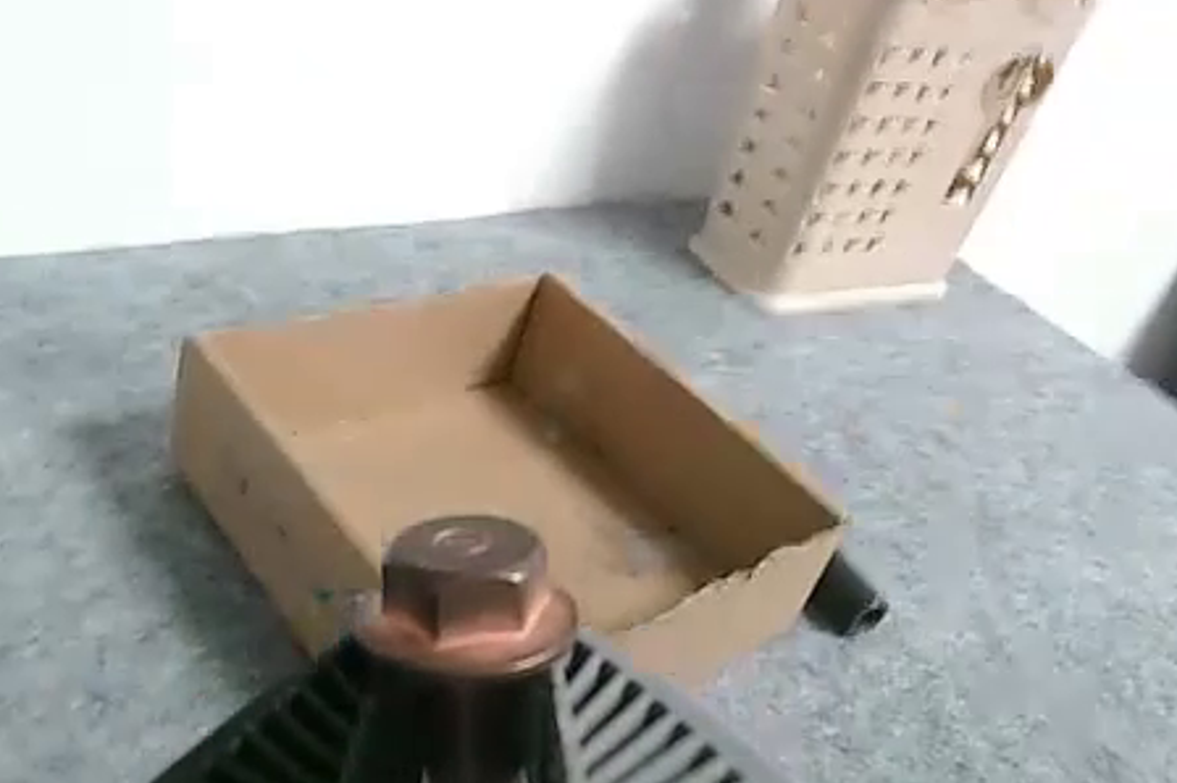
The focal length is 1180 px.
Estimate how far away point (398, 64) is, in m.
0.506
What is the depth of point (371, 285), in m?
0.507
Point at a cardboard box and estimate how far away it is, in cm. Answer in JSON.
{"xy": [497, 398], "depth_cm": 45.9}
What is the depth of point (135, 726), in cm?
30.7
